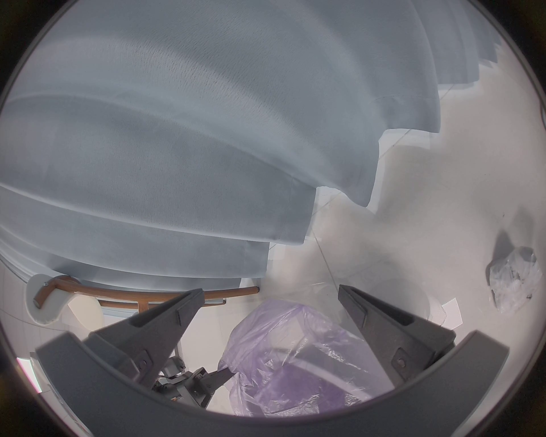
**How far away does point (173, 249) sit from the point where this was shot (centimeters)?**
28.8 centimeters

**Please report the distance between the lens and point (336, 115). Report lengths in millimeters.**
141 millimeters

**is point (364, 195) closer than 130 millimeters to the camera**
No

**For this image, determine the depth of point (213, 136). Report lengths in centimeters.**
19.1 centimeters

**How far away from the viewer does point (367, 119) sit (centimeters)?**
19.9 centimeters

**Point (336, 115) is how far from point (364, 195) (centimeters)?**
14.6 centimeters

